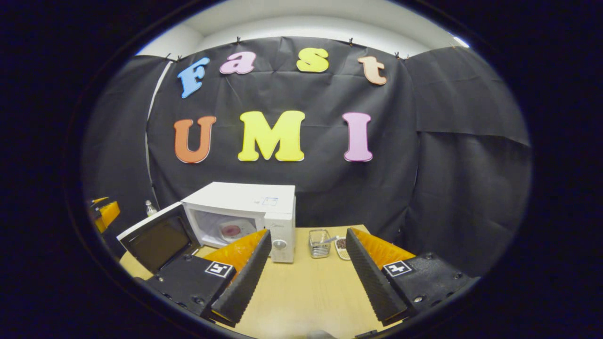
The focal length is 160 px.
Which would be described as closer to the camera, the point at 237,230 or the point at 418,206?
the point at 237,230

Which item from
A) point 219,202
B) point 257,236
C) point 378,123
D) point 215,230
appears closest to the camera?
point 257,236

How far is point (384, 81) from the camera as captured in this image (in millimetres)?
609

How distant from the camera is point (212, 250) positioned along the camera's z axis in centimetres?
46.3

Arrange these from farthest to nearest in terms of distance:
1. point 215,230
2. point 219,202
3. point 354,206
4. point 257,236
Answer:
point 354,206 > point 215,230 > point 219,202 > point 257,236

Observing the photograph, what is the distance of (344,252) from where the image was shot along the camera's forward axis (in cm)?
50.1

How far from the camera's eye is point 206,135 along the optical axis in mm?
641

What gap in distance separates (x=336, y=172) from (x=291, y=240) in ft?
1.468

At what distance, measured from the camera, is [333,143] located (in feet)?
2.335

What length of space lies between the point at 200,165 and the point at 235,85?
52.8cm

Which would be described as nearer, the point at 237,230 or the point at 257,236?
the point at 257,236

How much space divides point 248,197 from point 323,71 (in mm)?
786

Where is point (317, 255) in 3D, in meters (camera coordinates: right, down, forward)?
(0.055, 0.351, 0.488)

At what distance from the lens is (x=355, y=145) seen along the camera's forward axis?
2.329ft

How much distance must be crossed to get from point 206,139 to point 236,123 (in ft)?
0.604

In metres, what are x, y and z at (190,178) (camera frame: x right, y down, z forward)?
(-0.648, 0.029, 0.687)

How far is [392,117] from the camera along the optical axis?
671 millimetres

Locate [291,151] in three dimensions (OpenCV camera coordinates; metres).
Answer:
(-0.056, -0.125, 0.728)

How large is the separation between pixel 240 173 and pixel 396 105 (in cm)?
95.8

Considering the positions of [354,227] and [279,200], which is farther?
[354,227]

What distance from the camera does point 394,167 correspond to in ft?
2.402

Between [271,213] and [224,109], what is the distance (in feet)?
2.055

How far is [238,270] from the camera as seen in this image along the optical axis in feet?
0.227
